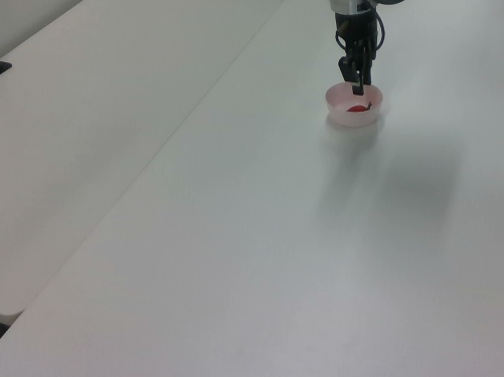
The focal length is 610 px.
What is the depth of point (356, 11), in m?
1.065
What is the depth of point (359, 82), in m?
1.172
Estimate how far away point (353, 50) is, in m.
1.115
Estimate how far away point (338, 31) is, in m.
1.121
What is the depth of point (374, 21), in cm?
110.3
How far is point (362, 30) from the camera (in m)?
1.095
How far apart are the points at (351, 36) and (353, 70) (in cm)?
6.2
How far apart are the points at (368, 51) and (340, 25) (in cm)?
9.2
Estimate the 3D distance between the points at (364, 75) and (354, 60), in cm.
7.4
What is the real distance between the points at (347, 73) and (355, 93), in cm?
6.9
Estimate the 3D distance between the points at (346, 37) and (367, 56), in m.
0.084
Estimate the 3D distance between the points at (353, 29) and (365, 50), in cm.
6.0
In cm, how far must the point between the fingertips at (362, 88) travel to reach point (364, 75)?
2.6
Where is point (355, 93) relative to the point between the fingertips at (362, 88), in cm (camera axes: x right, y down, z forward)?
-1.7, 1.1, -2.2
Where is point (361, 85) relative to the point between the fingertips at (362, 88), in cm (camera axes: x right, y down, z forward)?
-0.7, -0.3, -3.3
